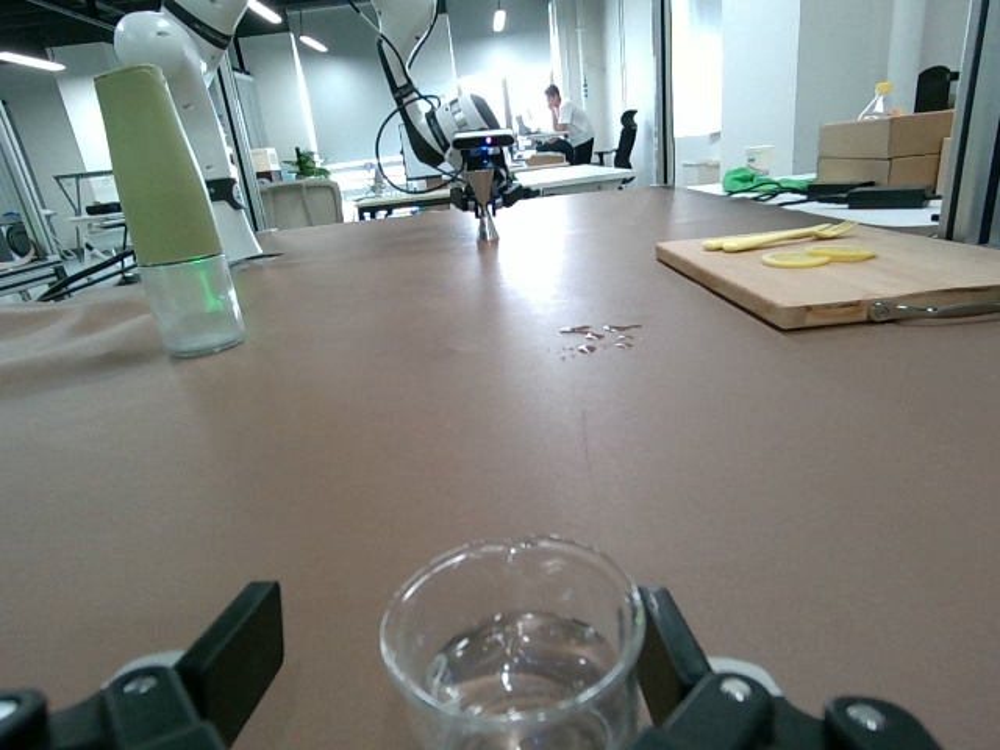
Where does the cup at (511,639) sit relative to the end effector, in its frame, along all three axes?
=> 1.3 centimeters to the right, 1.9 centimeters down and 1.1 centimeters forward.
